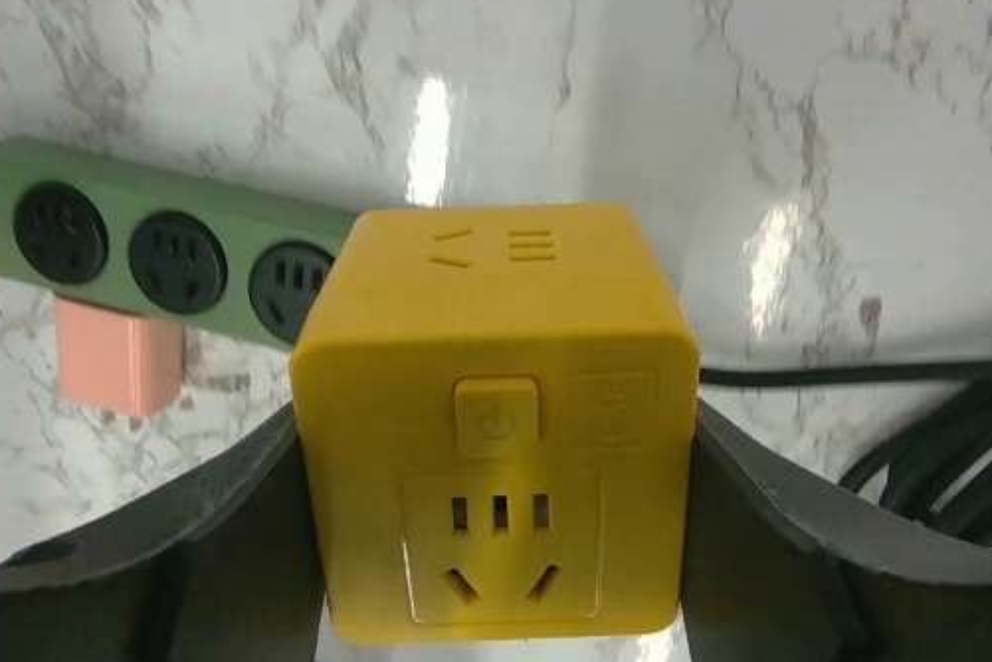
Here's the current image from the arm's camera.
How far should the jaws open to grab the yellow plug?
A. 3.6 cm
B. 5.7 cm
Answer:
B
